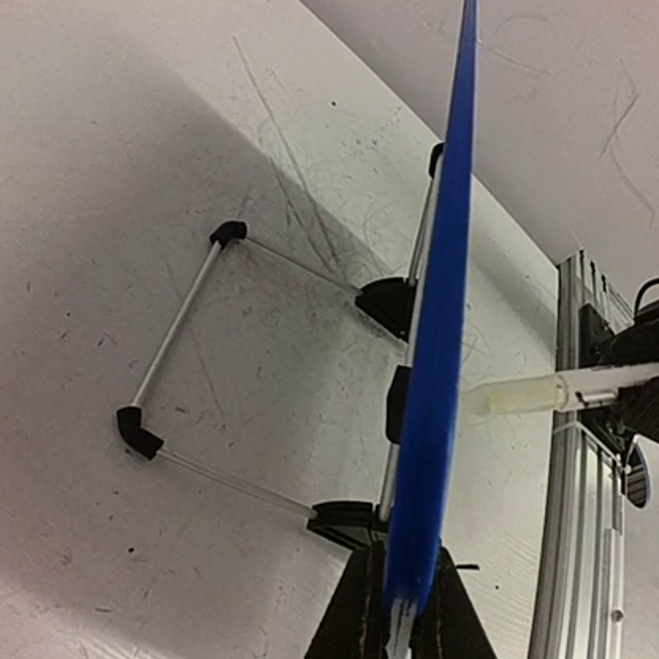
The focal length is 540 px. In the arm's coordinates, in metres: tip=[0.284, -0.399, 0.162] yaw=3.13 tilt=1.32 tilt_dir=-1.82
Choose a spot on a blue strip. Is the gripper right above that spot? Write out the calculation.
Blue strip: at (434, 392)
Where the gripper would land: (148, 617)
Offset right in the picture ~ -0.032 m, ignoring height (the point only appears right of the landing spot because of the viewpoint)
Offset up in the picture ~ 0.006 m
Picture right, in the arm's axes = (cos(yaw), sin(yaw)) = (cos(3.13), sin(3.13)) = (-1.000, 0.012)
Picture up, in the arm's axes = (-sin(yaw), cos(yaw)) = (-0.012, -1.000)
Move = offset right * picture right + offset up * picture up = -0.032 * (-1.000, 0.012) + 0.006 * (-0.012, -1.000) = (0.032, -0.006) m
Goal = tip + move = (0.284, -0.399) + (0.032, -0.006) = (0.316, -0.405) m
Length of the move = sqrt(0.032**2 + (-0.006)**2) = 0.033 m
Lined up (within 0.02 m)? 0.033 >= 0.02, so no
